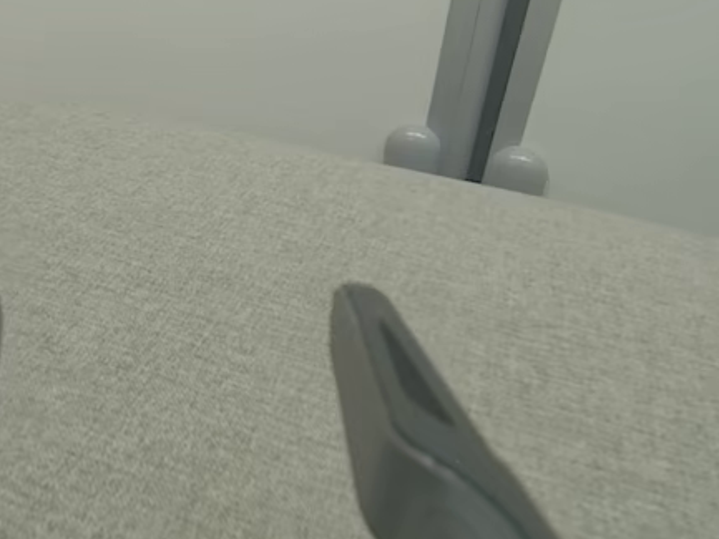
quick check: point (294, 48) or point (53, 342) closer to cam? Point (53, 342)
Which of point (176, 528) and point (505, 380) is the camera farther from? Point (505, 380)
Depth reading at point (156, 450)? 15.0 cm
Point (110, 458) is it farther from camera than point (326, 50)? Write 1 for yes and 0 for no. 0
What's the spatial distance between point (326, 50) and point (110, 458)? 48.4 cm
